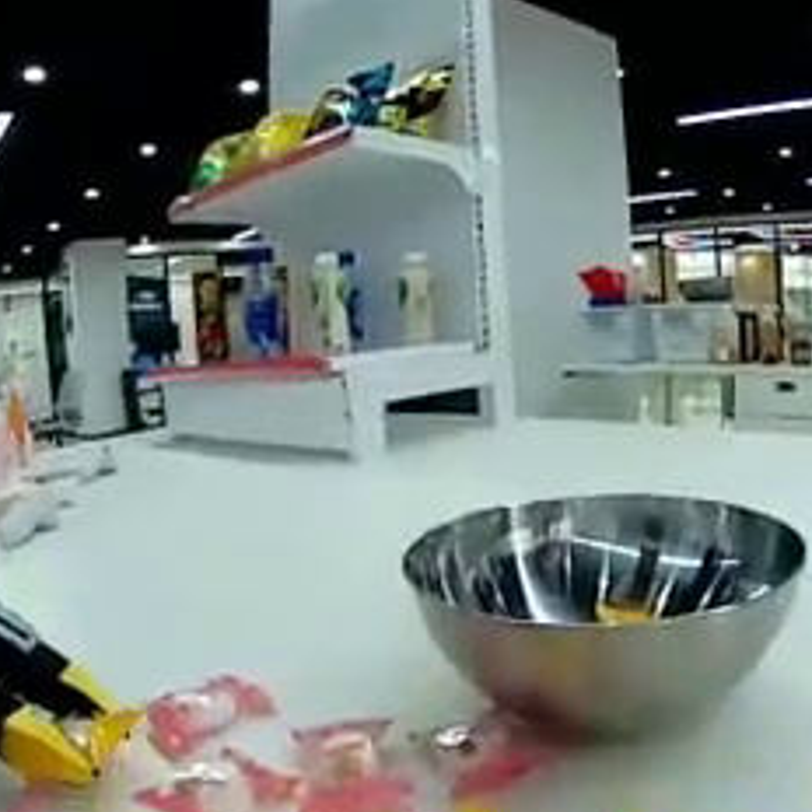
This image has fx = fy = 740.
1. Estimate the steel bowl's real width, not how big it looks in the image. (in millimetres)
around 156 millimetres
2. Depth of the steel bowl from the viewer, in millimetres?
around 418 millimetres
